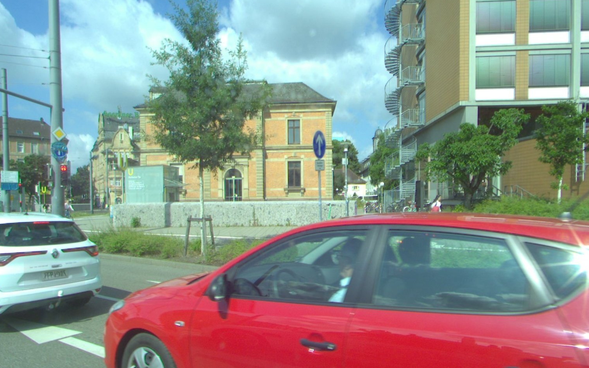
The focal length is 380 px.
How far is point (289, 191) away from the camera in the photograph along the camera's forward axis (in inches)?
1545

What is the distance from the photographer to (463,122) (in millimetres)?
27483

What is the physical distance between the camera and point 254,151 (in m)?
11.4

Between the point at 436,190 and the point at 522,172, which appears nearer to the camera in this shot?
the point at 522,172

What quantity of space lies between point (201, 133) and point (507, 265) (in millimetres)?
9032

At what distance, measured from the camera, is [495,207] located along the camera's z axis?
17532mm

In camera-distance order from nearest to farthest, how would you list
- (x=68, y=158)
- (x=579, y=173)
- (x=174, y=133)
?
(x=174, y=133) < (x=68, y=158) < (x=579, y=173)

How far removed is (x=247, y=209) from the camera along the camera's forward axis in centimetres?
2124

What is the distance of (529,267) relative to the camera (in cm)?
274

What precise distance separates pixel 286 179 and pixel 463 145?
19.2m

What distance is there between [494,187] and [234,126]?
26.1m

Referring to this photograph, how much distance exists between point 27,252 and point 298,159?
35094mm

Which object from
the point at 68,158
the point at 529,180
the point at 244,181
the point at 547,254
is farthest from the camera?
the point at 244,181

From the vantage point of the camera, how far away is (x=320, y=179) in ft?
129

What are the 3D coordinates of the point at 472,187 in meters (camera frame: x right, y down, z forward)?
(11.60, 0.23, 25.60)

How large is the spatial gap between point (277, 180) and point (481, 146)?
20702 millimetres

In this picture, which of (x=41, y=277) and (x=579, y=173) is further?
(x=579, y=173)

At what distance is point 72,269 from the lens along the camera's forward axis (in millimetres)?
5004

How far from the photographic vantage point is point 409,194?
34.5 metres

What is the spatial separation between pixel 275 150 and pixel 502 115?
21.3 m

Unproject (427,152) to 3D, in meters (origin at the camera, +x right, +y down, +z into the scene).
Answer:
(9.01, -2.02, 26.67)

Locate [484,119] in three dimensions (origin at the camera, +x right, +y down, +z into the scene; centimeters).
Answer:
(1432, -464, 2986)

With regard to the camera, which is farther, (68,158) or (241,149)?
(68,158)
